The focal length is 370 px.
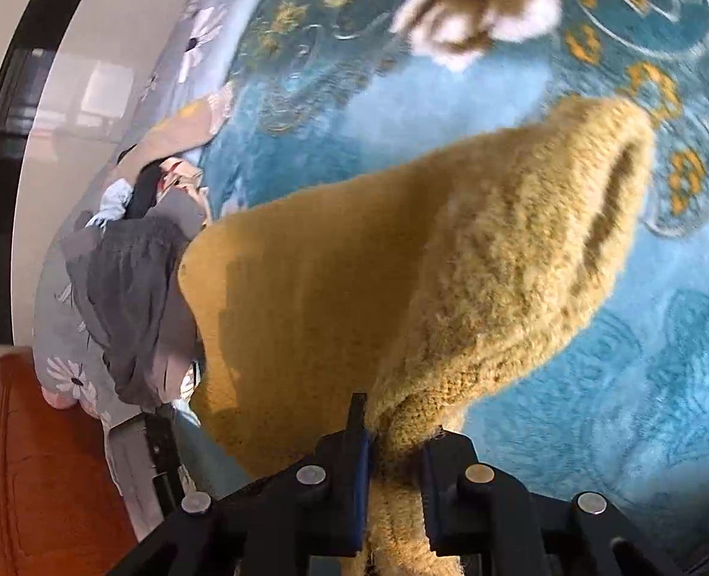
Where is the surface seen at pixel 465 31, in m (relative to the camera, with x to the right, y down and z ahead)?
(0.071, -0.179, 0.202)

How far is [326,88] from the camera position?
316 millimetres

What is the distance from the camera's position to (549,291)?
85 mm

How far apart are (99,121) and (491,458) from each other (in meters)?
1.89

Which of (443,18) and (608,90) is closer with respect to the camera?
(608,90)

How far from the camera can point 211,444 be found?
0.47 meters

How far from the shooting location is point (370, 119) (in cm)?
26.5

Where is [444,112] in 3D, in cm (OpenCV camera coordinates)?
(5.6, -11.4, 21.3)

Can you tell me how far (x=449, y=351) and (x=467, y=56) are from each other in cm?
20.8

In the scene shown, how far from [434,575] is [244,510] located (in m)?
0.07

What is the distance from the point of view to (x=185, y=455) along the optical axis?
0.57 metres

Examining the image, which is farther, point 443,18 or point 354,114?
point 354,114

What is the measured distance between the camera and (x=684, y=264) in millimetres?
113

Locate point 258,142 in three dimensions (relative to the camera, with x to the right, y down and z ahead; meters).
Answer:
(-0.117, -0.174, 0.408)

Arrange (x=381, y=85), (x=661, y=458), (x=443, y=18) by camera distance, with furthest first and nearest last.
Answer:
(x=381, y=85)
(x=443, y=18)
(x=661, y=458)

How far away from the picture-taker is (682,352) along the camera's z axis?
0.361 feet

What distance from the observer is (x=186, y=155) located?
0.54 m

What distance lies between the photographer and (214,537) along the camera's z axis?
0.198ft

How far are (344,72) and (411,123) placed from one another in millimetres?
116

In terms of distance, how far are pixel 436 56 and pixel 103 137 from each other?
1.74 metres

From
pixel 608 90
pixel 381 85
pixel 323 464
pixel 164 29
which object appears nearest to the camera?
pixel 323 464

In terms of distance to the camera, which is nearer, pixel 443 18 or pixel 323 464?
pixel 323 464
